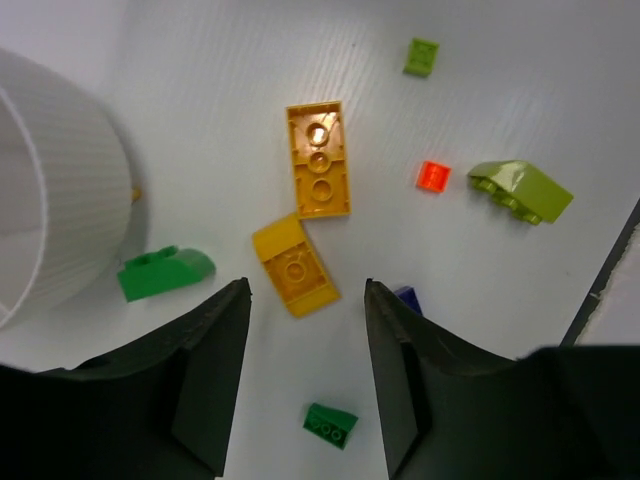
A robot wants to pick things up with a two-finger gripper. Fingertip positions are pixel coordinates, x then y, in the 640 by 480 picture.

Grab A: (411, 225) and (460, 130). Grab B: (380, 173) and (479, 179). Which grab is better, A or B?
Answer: A

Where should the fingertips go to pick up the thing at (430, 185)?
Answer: [[420, 208], [442, 142]]

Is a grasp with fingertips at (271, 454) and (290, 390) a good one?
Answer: No

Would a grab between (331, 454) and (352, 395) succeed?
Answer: Yes

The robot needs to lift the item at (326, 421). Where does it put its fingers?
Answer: [[322, 446], [338, 398]]

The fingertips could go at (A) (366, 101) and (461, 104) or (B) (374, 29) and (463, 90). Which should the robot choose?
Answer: B

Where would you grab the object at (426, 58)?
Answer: [[387, 53], [450, 67]]

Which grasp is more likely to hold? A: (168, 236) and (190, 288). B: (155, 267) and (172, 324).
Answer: A

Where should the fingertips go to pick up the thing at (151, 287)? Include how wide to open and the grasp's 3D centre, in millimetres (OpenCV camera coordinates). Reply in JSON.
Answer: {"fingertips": [[160, 230], [185, 297]], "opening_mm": 46, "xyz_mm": [-97, 15, 251]}

